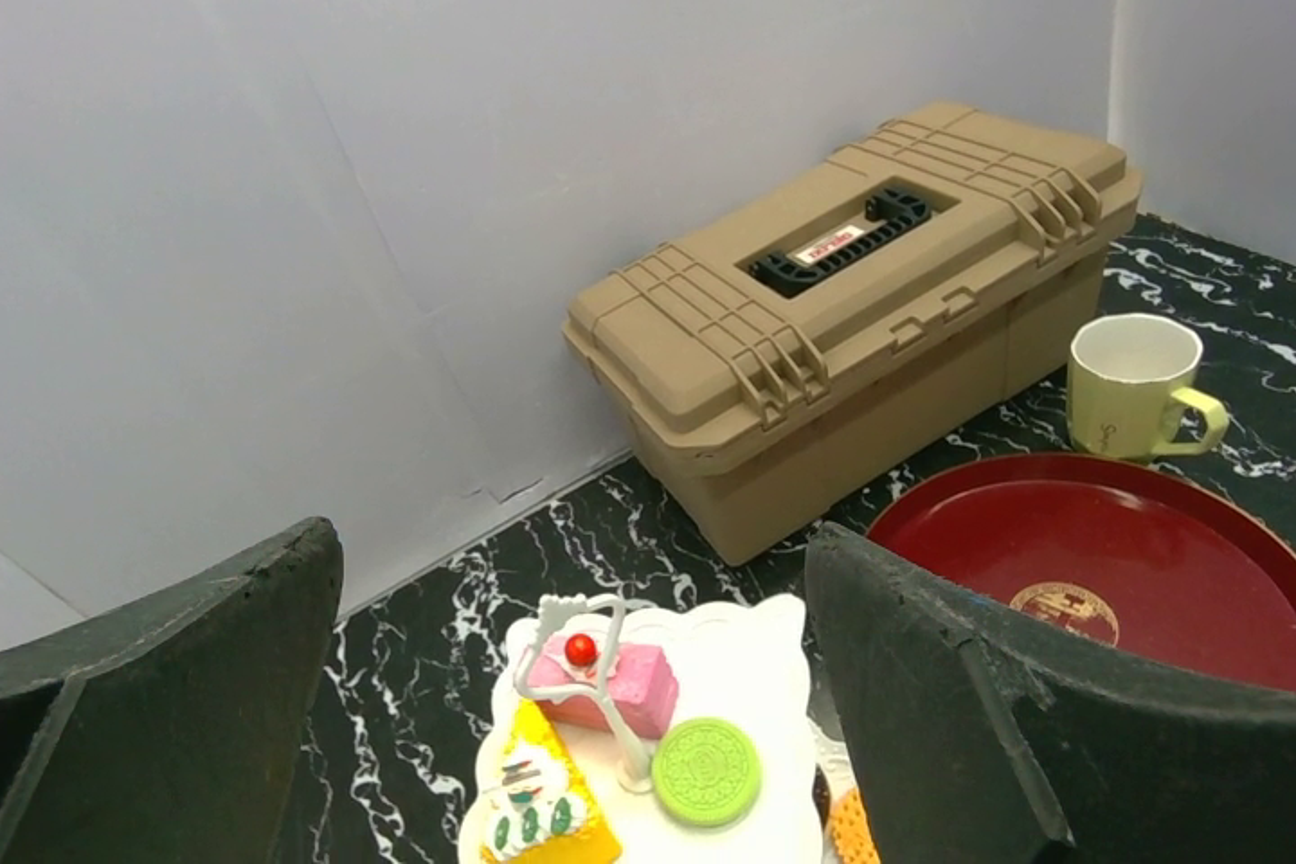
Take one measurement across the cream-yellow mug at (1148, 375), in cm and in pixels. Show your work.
Physical size ≈ 11.1 cm
Edge pixels: (1148, 315), (1148, 458)
Apparent size = 458 - 315 = 143 px
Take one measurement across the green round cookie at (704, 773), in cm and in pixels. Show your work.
Physical size ≈ 4.3 cm
Edge pixels: (652, 773), (760, 773)
Apparent size = 760 - 652 = 108 px
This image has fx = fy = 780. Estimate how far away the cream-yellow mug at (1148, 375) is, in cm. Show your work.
Distance from the camera = focal length × physical size / apparent size = 780 × 11.1 / 143 = 60.5 cm
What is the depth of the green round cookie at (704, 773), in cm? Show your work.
Distance from the camera = focal length × physical size / apparent size = 780 × 4.3 / 108 = 31.1 cm
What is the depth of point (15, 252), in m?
0.559
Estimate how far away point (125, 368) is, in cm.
62.9
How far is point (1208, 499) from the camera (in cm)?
57.4
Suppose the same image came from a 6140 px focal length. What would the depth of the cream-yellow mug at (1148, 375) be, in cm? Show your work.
Distance from the camera = focal length × physical size / apparent size = 6140 × 11.1 / 143 = 476.6 cm
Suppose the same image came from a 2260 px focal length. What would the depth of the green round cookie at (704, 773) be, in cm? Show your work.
Distance from the camera = focal length × physical size / apparent size = 2260 × 4.3 / 108 = 90.0 cm
